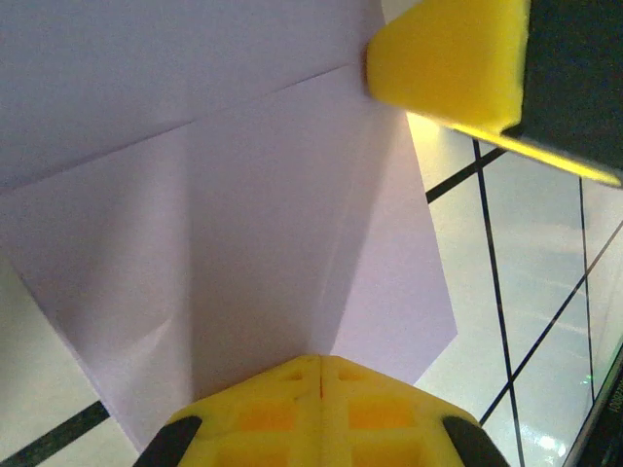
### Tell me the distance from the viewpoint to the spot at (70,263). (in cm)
6.1 cm

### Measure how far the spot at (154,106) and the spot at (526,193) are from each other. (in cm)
15.5 cm

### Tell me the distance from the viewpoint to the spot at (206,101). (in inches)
2.9 in

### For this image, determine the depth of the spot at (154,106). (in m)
0.067 m

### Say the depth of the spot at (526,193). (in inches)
6.5 in

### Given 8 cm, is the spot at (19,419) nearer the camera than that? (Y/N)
Y

